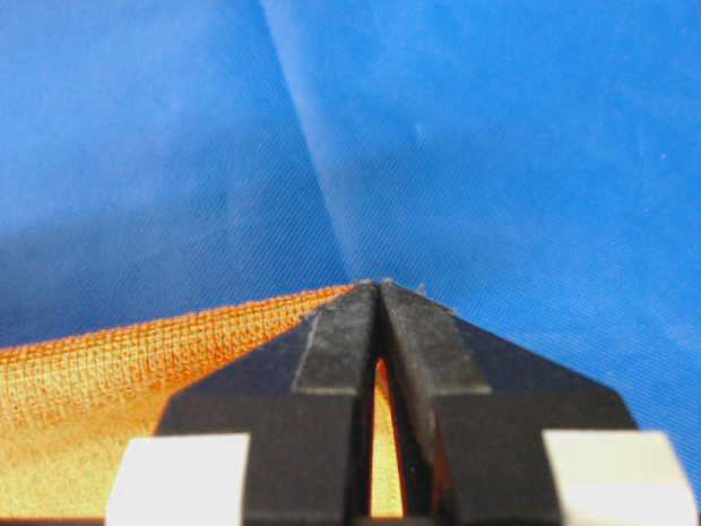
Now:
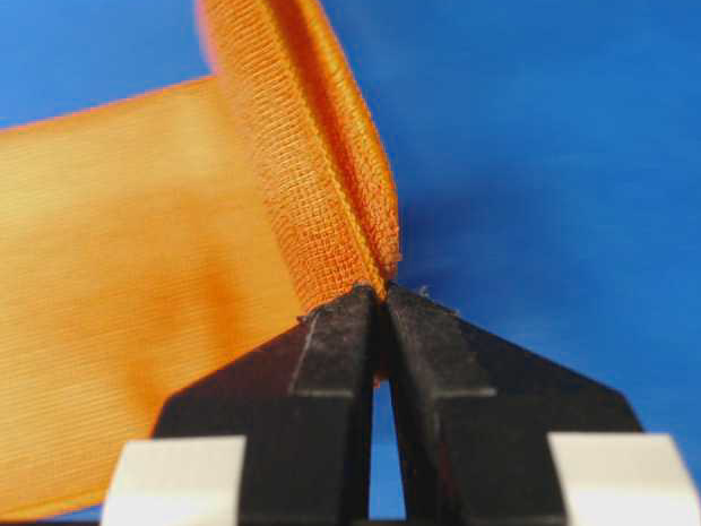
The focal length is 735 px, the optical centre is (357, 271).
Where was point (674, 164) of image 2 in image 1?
[688, 386]
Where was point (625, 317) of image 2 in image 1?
out of view
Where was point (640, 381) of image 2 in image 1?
out of view
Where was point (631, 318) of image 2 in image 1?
out of view
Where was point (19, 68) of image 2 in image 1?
out of view
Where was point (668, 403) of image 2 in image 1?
out of view
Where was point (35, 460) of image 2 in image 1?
out of view
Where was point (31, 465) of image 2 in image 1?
out of view
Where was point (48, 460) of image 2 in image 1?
out of view
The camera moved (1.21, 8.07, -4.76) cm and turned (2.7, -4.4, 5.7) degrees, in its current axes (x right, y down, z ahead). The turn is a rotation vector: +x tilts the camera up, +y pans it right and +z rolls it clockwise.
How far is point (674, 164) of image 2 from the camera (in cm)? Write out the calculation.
Match in image 1: (688, 386)
Lens distortion: small
Corrected for the turn = (688, 386) rotated by (-2.7, 4.4, -5.7) degrees = (774, 389)
Shift in y = 389 - 164 = 225 px
Pixels from centre = 389 - 271 = 118 px
Depth = (focal length × move down - pixels from centre × move ahead) / shift = (735 × 8.07 - 118 × (-4.76)) / 225 = (5931.45 - (-561.68)) / 225 = 6493.13 / 225 = 28.9 cm
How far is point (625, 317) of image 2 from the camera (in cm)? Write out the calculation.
Match in image 1: out of view, so can't triangulate
Depth ≈ 26.9 cm
